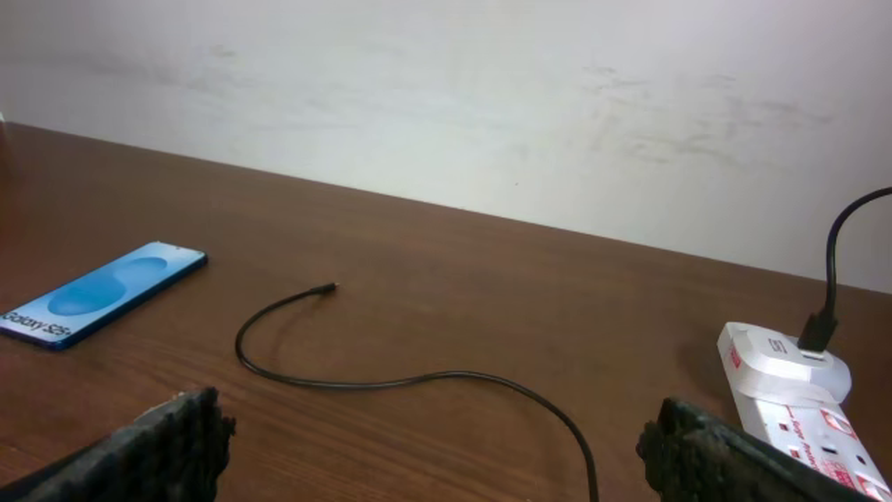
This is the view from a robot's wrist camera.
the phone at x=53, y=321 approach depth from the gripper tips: 0.237 meters
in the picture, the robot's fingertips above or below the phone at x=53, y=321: below
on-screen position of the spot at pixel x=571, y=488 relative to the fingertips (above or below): below
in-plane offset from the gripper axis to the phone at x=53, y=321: left 0.322 meters, down 0.136 meters
